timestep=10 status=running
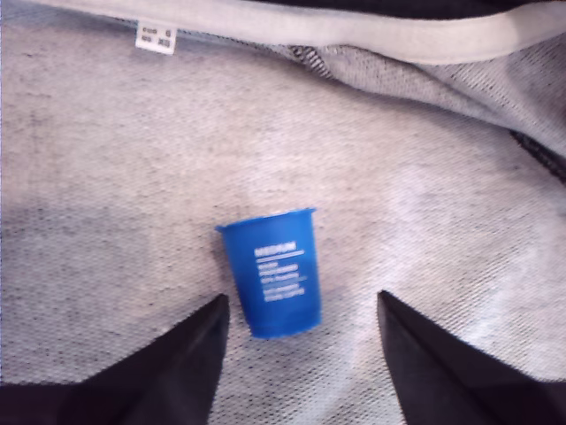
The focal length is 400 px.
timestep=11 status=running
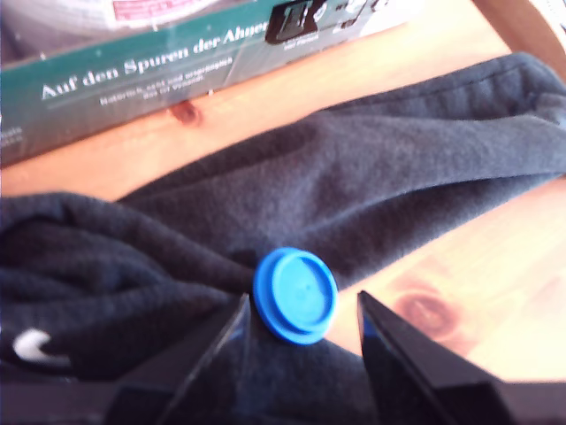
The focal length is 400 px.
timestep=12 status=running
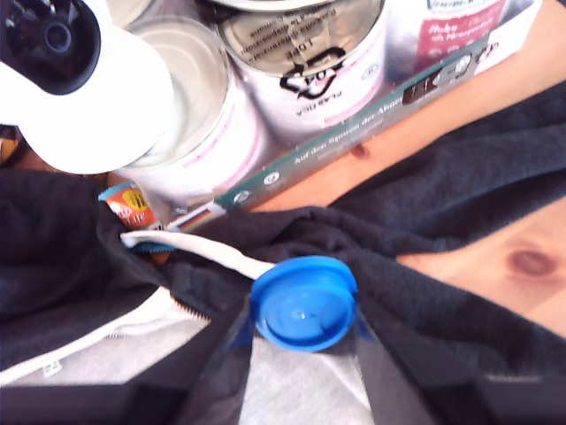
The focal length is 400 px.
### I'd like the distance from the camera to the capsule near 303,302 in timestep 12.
0.113 m.

